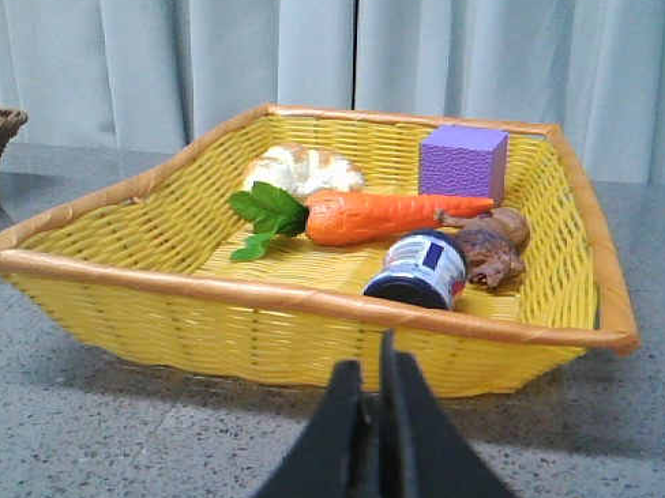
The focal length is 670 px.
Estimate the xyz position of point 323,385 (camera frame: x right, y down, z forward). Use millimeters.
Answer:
(-4, 63, 314)

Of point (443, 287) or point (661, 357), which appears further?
point (661, 357)

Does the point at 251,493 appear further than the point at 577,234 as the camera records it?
No

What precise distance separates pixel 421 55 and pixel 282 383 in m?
0.515

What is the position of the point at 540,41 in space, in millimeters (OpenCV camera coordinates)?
(226, -226, 717)

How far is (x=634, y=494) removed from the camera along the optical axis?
265mm

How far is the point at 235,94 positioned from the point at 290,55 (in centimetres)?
8.4

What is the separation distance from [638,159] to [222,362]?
590 millimetres

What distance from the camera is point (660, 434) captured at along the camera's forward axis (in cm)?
30.1

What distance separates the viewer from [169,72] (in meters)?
0.778

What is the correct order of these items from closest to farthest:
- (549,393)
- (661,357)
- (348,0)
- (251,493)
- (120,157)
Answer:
(251,493) < (549,393) < (661,357) < (348,0) < (120,157)

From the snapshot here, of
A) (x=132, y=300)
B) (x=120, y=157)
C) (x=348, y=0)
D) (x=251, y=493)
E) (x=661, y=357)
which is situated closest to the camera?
(x=251, y=493)

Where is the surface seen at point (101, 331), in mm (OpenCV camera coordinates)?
(-106, 38, 317)

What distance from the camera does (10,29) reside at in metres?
0.784

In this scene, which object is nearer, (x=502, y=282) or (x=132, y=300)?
(x=132, y=300)

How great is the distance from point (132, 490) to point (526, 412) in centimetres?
17.4

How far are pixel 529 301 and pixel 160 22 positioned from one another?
558 millimetres

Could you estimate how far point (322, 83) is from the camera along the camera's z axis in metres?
0.754

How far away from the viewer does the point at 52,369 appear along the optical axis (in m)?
0.345

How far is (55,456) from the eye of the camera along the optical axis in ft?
0.930

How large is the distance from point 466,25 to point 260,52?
0.768ft

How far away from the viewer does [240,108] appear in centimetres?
79.0

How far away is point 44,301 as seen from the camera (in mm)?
311
